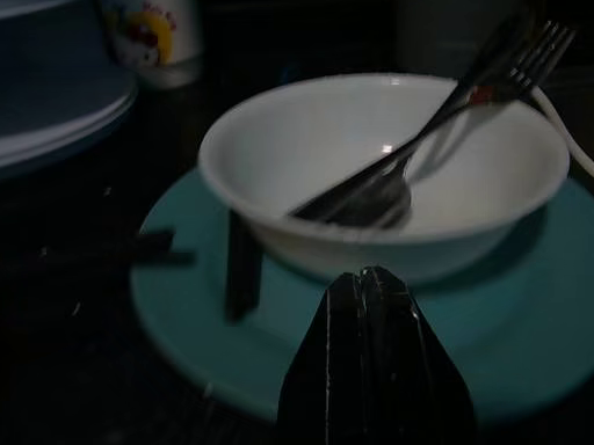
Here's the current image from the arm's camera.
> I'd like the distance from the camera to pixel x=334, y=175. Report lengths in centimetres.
About 25.5 centimetres from the camera.
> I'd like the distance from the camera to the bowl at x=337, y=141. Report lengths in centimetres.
About 26.1 centimetres from the camera.
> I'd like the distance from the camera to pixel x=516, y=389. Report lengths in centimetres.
About 14.6 centimetres from the camera.
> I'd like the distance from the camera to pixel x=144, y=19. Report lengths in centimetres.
About 41.1 centimetres from the camera.
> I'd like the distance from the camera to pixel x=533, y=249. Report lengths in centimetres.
About 20.6 centimetres from the camera.
